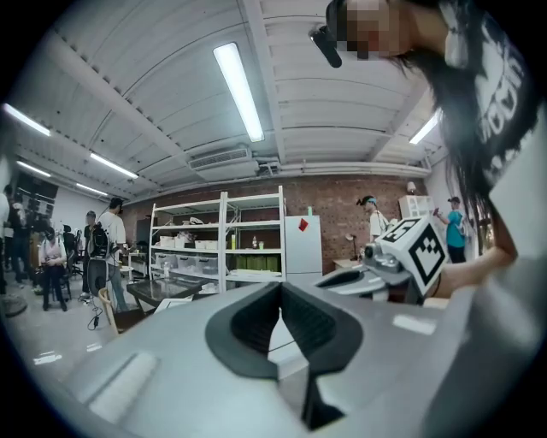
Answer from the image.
Input: Is the distance from the camera to the spot at column 350, row 228 smaller than the distance from the camera to the spot at column 386, row 251?
Output: No
Input: How much is the distance from the spot at column 386, row 251 to the spot at column 172, row 137?
Output: 2.97 m
Input: what is distance between the spot at column 390, row 278 and the spot at column 278, row 334
Output: 0.50 m
Input: Is it the case that the spot at column 278, row 334 lies farther from the camera than the spot at column 172, row 137?
Output: No
Input: Let me know the depth of the spot at column 332, row 253.
Output: 2.33 m
Input: Give me the depth of the spot at column 327, row 164.
Output: 2.24 m
Input: How far does the camera sit from the spot at column 390, row 278?
Output: 0.11 m
